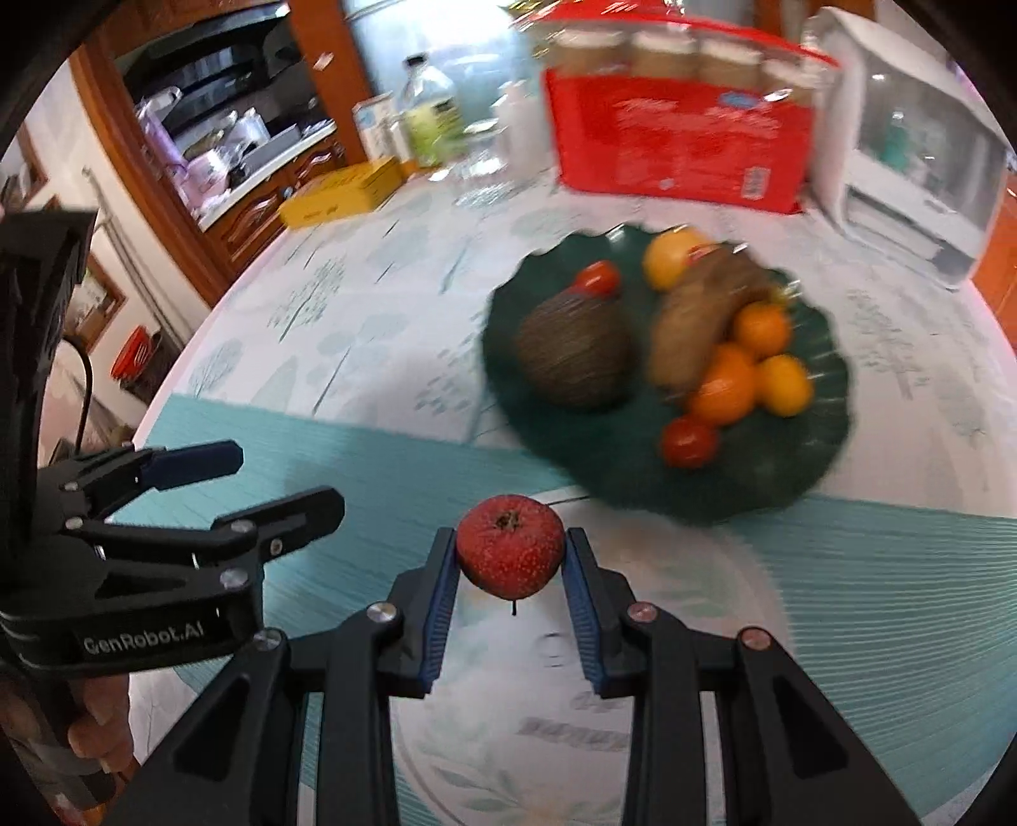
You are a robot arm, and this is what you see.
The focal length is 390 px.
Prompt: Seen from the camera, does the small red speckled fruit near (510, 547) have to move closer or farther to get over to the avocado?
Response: Farther.

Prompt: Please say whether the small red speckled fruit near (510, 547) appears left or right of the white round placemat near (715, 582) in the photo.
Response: Left.

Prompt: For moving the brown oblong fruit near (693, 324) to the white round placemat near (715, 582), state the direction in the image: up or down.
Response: Down.

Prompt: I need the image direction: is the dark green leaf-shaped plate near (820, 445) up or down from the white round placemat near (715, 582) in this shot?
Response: Up.

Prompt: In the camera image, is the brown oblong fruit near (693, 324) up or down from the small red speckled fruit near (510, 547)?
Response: Up.

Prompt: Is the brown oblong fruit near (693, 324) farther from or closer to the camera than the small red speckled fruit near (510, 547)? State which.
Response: Farther.

